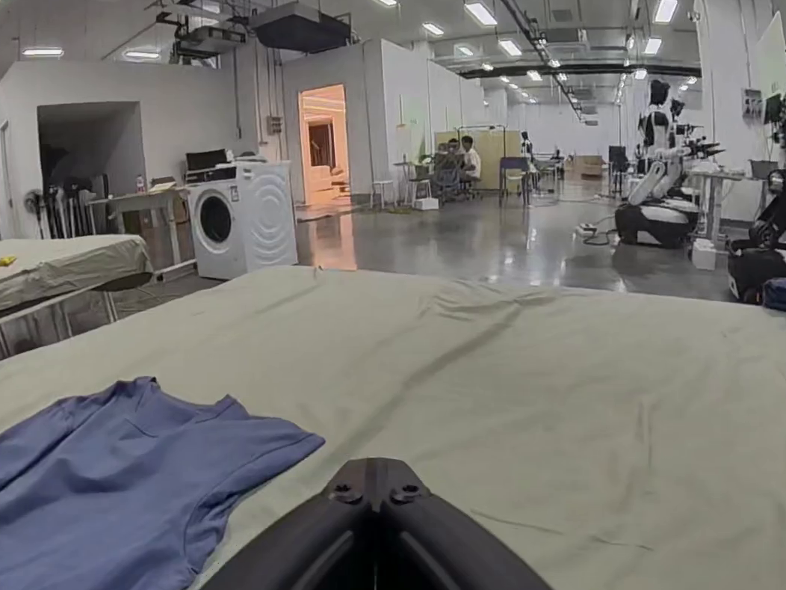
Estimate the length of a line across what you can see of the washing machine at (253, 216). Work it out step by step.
Physical span ≈ 79.8 cm
Edges: (190, 227), (293, 210)
Span in pixels = √((293 − 190)² + (227 − 210)²) = 104 px
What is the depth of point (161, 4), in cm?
510.4
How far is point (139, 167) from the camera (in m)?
6.332
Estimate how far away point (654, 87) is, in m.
3.144
